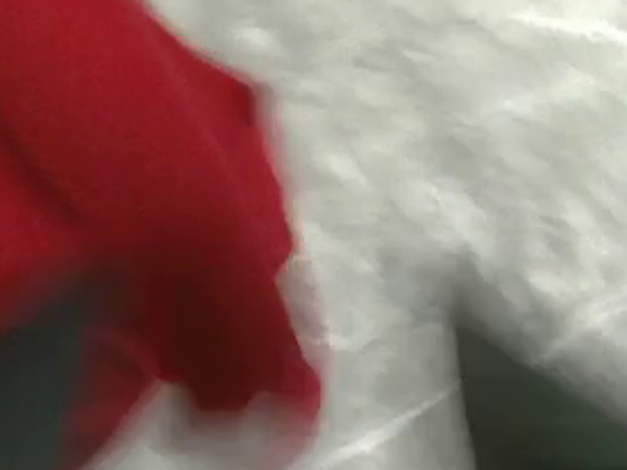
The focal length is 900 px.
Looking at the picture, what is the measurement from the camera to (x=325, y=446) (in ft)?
0.841

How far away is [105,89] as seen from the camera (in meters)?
0.186

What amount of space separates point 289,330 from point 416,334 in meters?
0.043

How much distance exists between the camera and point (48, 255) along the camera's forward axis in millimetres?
197

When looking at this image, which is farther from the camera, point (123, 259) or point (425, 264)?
point (425, 264)

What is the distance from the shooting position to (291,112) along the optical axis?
0.225 metres

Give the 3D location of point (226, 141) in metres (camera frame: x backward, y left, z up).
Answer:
(-0.215, 0.021, 0.023)

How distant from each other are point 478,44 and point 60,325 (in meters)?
0.151

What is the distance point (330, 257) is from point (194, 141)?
2.35 inches

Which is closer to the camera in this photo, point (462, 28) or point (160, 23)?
point (160, 23)

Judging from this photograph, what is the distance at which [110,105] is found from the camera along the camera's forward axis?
0.616 feet

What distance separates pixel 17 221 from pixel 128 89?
0.123 feet

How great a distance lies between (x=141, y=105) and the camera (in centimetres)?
19.0

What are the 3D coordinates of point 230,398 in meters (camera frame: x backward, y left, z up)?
(-0.237, 0.022, -0.042)

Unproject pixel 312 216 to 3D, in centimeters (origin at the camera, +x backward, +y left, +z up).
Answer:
(-23.5, 0.0, 0.5)

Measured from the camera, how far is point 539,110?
25.9 cm

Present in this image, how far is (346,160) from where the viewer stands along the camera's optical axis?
0.235 meters

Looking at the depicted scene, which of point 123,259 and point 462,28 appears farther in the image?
point 462,28

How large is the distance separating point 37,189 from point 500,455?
119 mm

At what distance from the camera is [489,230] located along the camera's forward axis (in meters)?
0.262

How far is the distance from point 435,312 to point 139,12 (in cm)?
12.3
